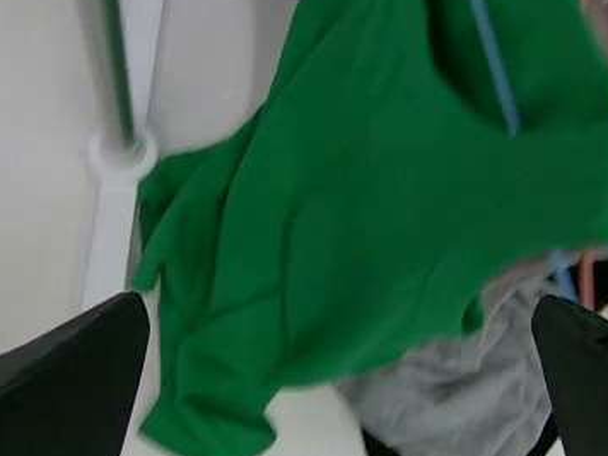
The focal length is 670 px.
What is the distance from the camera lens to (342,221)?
1.457 feet

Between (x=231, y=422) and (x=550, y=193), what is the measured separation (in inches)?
12.81

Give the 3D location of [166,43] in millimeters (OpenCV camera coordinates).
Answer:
(-124, -168, 615)

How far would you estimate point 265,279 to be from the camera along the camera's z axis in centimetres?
51.4

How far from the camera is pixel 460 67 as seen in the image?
0.316 metres

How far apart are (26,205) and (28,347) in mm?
473

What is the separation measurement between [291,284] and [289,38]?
0.180 metres

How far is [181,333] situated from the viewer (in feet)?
1.690

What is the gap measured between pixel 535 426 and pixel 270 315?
23.1 cm

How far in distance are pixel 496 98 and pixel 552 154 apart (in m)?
0.054

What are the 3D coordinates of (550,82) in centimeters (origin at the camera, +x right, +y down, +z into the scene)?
(9.7, -5.7, 25.5)

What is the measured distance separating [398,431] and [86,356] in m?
0.416

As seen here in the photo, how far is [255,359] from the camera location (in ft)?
1.639

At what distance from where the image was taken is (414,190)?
341 mm

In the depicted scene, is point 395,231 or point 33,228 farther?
point 33,228

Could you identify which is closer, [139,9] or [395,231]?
[395,231]

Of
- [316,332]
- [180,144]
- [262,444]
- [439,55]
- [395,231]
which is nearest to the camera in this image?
[439,55]

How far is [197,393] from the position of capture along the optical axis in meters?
0.491

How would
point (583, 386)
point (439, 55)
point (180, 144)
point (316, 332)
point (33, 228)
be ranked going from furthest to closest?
point (180, 144) > point (33, 228) > point (316, 332) > point (439, 55) > point (583, 386)

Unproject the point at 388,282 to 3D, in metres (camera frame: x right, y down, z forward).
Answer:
(0.047, 0.030, 0.369)

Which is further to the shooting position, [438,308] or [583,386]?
[438,308]

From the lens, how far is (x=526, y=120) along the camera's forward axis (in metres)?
0.269

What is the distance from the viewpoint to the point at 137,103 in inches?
22.63
